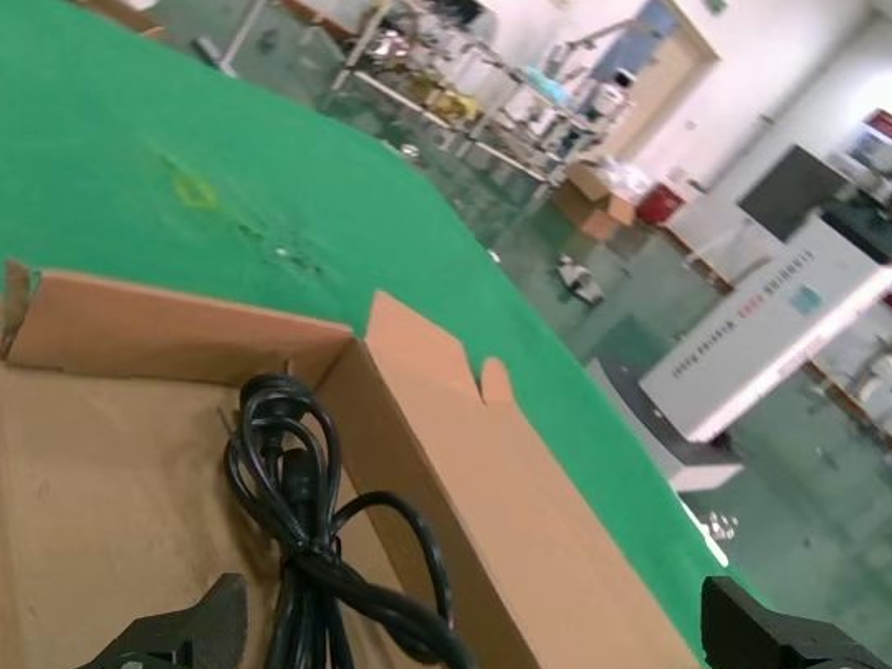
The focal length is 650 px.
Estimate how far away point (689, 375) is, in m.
2.301
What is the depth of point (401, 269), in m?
0.634
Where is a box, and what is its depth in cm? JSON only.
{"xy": [585, 201], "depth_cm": 539.8}
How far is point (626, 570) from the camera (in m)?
0.473
